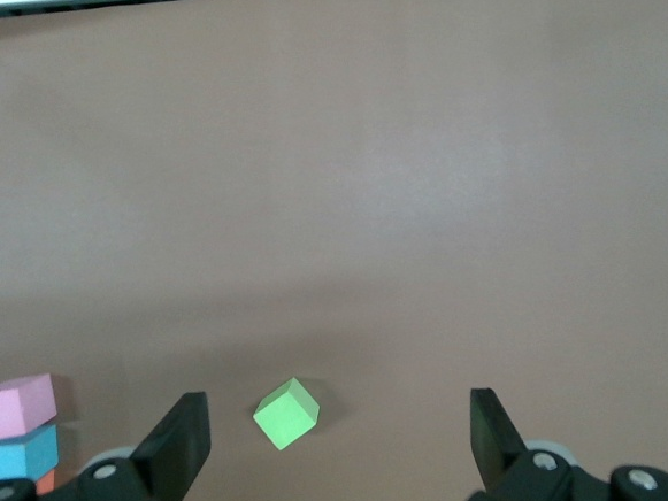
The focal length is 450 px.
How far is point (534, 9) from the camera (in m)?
0.640
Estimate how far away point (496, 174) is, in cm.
64.5
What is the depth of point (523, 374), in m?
0.651
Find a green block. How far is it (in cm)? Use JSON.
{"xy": [288, 413], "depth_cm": 58.8}
